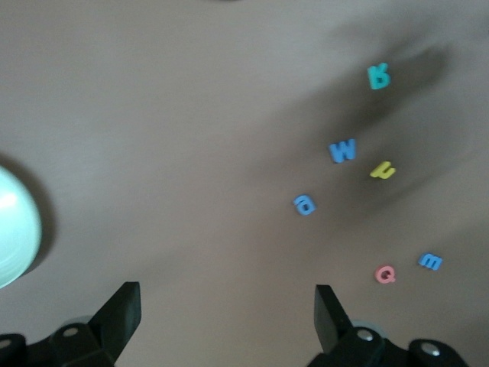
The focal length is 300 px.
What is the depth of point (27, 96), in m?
0.393
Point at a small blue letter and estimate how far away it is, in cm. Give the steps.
Location: (379, 78)
Endpoints: (377, 66), (382, 87)
Size in pixels = √((382 - 377)² + (87 - 66)²) = 22 px
Physical size ≈ 3.2 cm
Depth = focal length × physical size / size in pixels = 300 × 3.2 / 22 = 43.6 cm
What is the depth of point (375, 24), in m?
0.436
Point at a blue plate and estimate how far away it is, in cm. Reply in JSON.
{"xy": [21, 227], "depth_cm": 41.4}
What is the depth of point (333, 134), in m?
0.461
